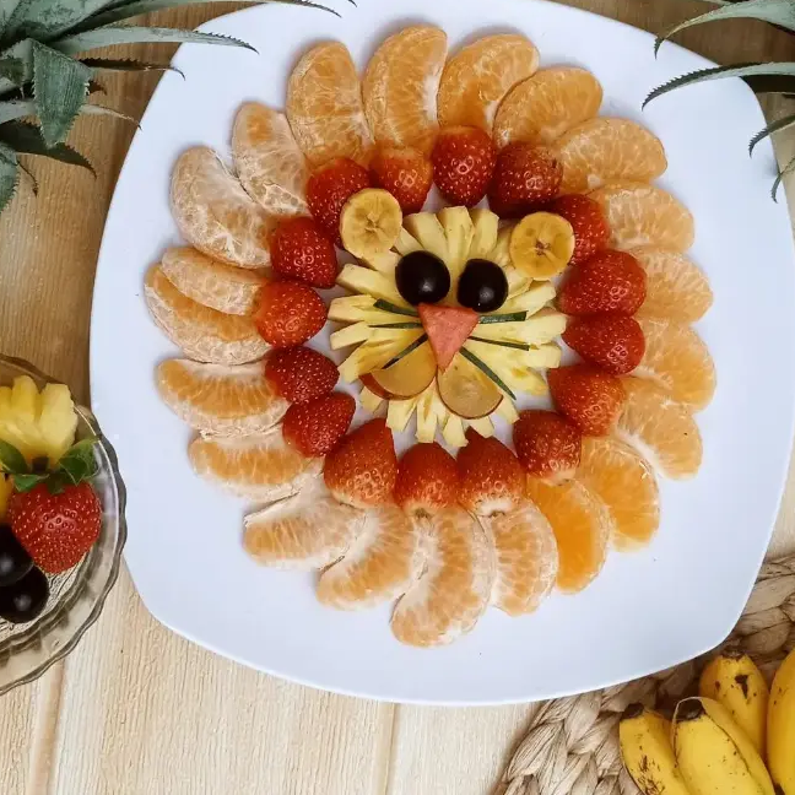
(1) How far away does the whole red strawberry located at <55, 523> sit from the point where this was shot, in centimetres? Roughly is fine.
Solution: 46cm
(2) How far away does the round banana slice located at <541, 245> sit from the point where this was shot, in centimetres? Roughly is fine.
Solution: 51cm
(3) How far away does pixel <279, 351> sit from the point where this was shot, in centimetres? Roughly is fine.
Solution: 52cm
(4) How far away does the white square plate sit from the point where this was shot, in centimetres? Roughly is fine.
Solution: 53cm
(5) How far away does the fruit platter located at <436, 347> sit from the point where this was shot, in centimetres? Roughly is fine.
Solution: 51cm
(6) How far away does the peeled tangerine segment located at <448, 582> sit from the point where this was shot, in centimetres? Roughly is fine.
Solution: 51cm
(7) Give me the range from the camera to pixel <659, 319>. [centimetres] Roughly is fine.
Solution: 52cm
(8) At what distance from the camera does pixel <68, 368> appear, in centimetres? Roughly is fine.
Solution: 53cm
